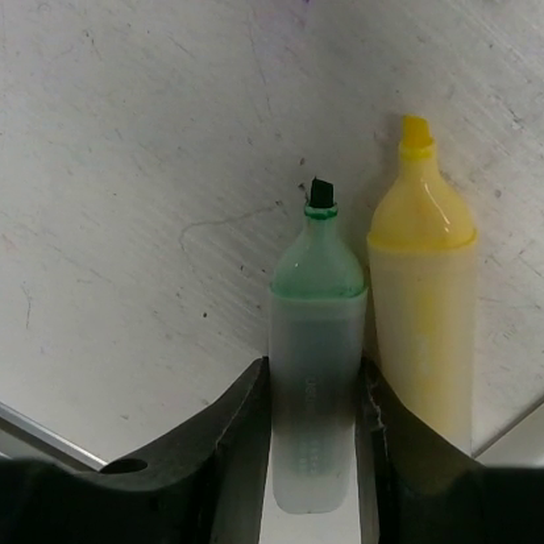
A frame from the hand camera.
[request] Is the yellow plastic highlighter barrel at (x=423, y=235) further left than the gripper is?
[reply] no
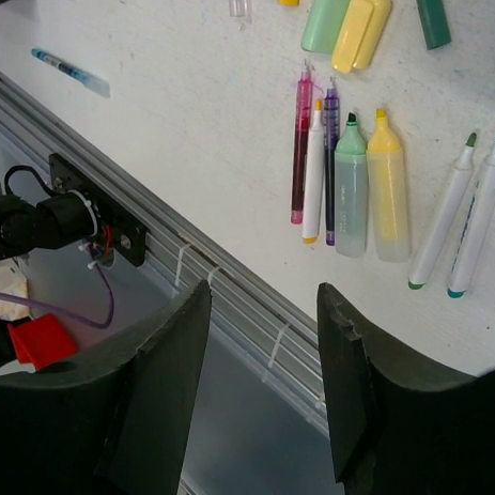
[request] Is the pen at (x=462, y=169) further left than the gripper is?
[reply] no
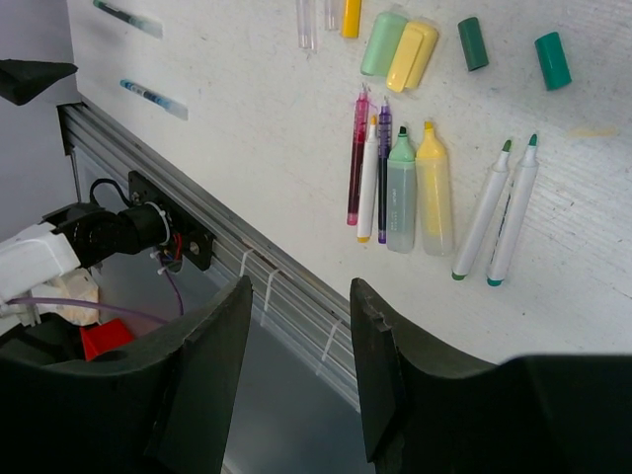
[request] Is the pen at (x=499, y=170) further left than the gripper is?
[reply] no
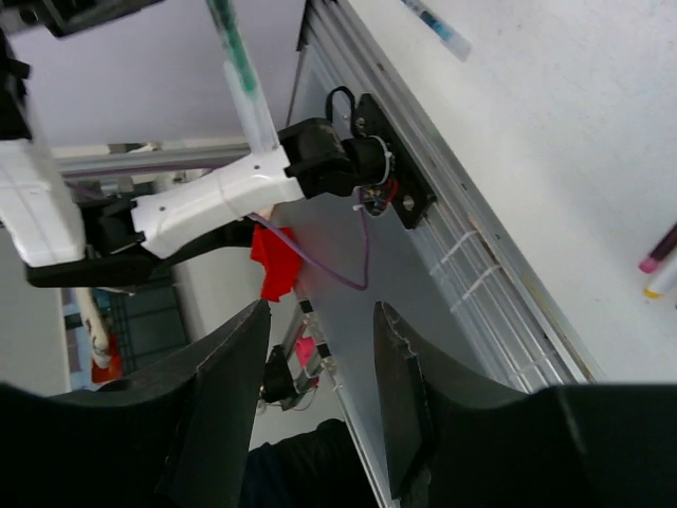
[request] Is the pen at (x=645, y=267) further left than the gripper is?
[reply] no
